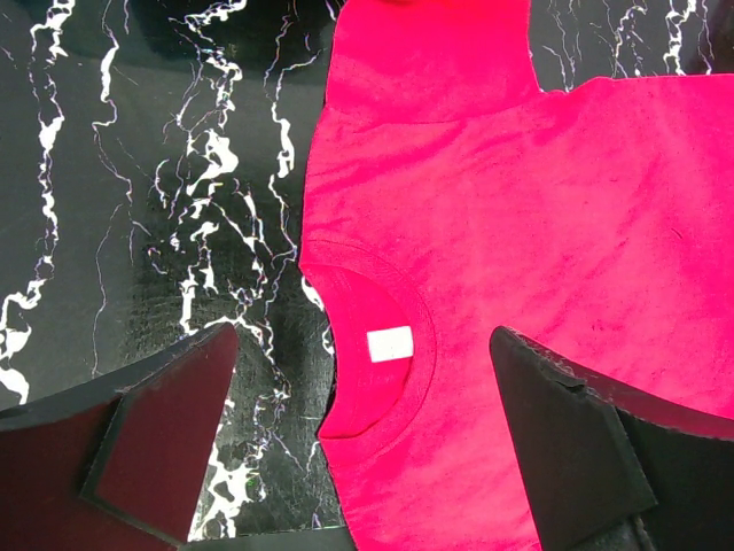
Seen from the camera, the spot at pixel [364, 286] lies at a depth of 0.367 m.
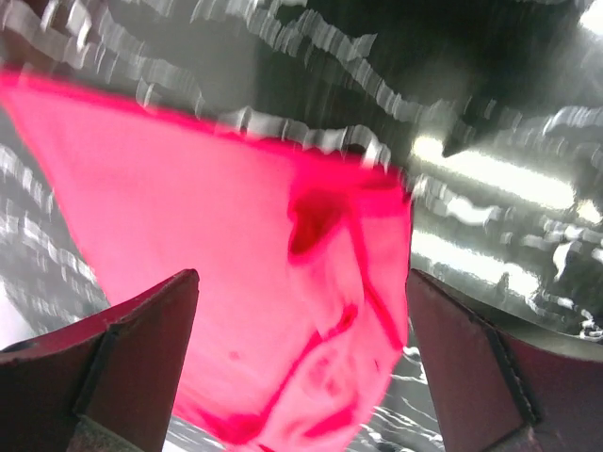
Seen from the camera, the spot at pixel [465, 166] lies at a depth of 0.167 m.
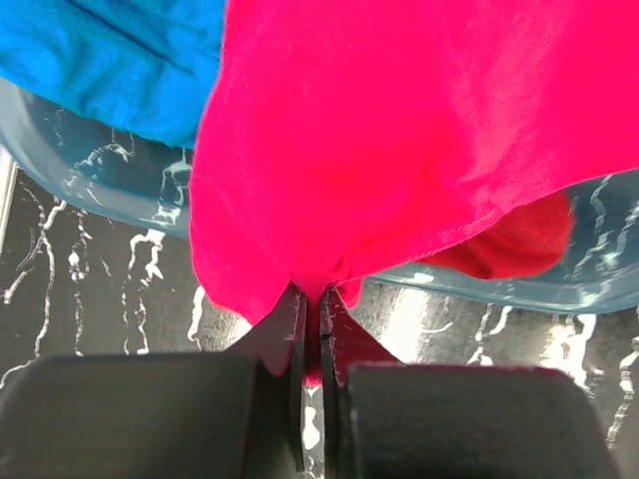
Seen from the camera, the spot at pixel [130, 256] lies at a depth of 0.265 m.
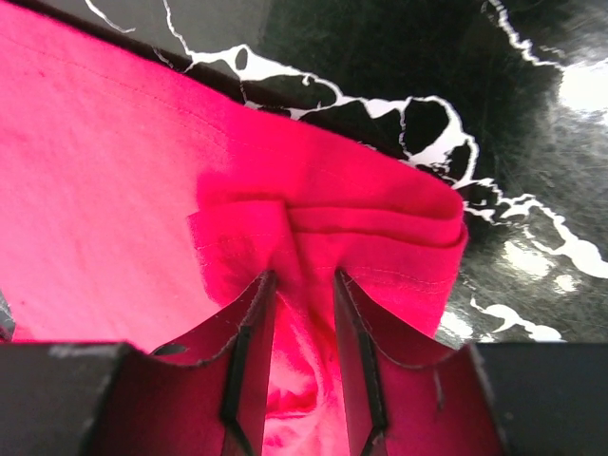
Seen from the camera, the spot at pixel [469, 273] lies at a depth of 0.127 m.
